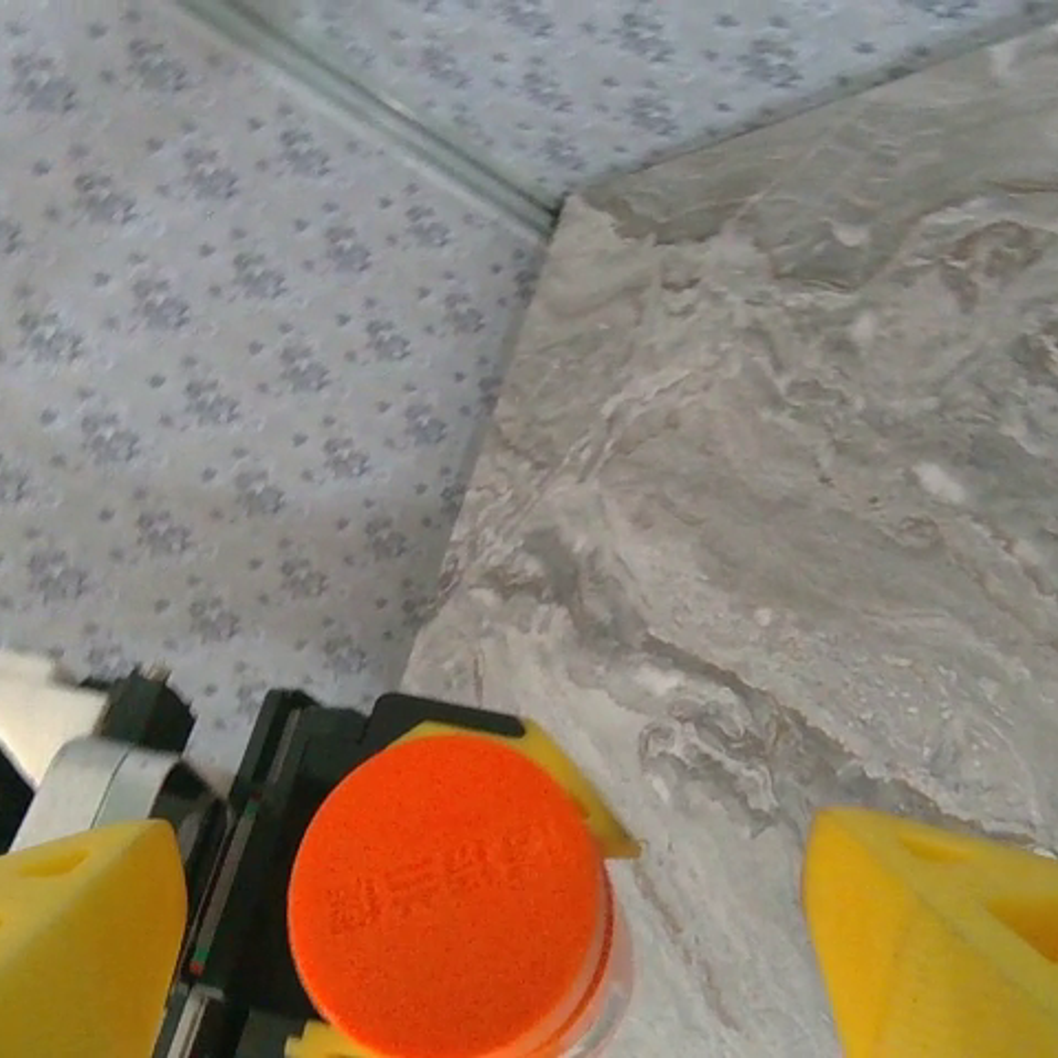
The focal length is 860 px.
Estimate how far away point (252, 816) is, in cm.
19.9
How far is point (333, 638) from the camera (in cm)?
80.3
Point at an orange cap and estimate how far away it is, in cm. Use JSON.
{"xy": [448, 882], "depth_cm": 13.5}
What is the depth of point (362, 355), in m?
0.791
